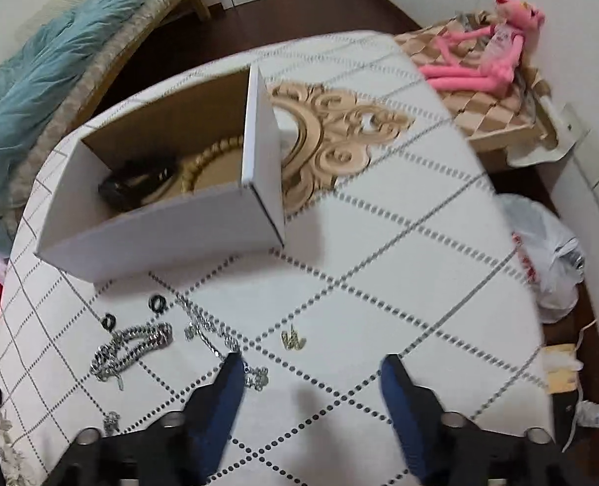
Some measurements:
> how far between the white diamond-pattern cloth at (389,243) and the plastic bag at (547,253)
A: 89.3 cm
B: 181.3 cm
C: 43.9 cm
D: 368.4 cm
C
> What is the direct line distance between the white cardboard box at (167,224) and the pink plush toy at (488,56)?
A: 296.5 cm
B: 148.4 cm
C: 74.3 cm
D: 37.2 cm
C
> At what distance from the camera does the pink plush toy at (488,56) appear?
A: 12.7 cm
B: 25.2 cm
C: 50.3 cm
D: 100.2 cm
C
> The plastic bag at (547,253) is how far from the camera?
A: 8.7 cm
B: 40.9 cm
C: 18.8 cm
B
> Estimate depth: the white cardboard box at (167,224).
A: 24.0 cm
B: 16.2 cm
C: 10.9 cm
D: 7.3 cm
B
> How far is the surface at (155,432) from where the picture was taken?
A: 6.6 cm
B: 2.5 cm
C: 4.1 cm
A
> Camera-wise, the surface at (91,76) or the surface at (284,309), which is closer?
A: the surface at (91,76)
B: the surface at (284,309)
B
